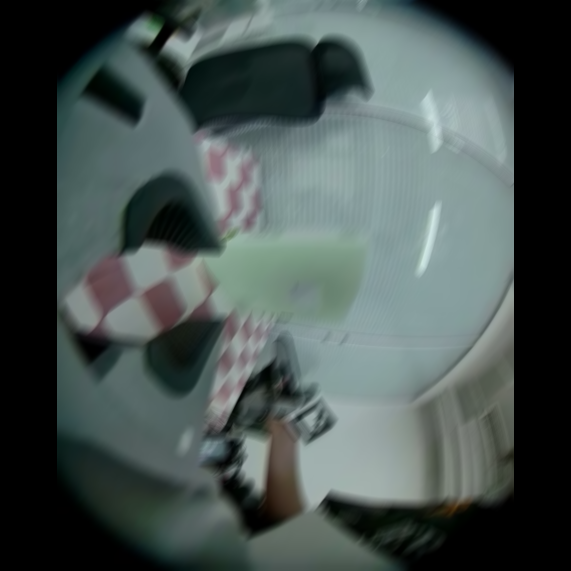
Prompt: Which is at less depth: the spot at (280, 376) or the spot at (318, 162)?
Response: The spot at (280, 376).

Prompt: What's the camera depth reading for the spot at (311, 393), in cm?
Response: 22.2 centimetres.

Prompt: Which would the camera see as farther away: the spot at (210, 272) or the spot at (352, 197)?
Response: The spot at (352, 197).

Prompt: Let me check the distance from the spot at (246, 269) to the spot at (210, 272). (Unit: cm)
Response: 10.3 centimetres.

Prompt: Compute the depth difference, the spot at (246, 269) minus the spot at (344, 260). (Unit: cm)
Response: 6.4 centimetres.

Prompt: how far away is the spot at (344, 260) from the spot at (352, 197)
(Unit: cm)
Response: 41.6 centimetres.

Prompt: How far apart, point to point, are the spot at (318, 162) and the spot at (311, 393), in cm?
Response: 70.2 centimetres.

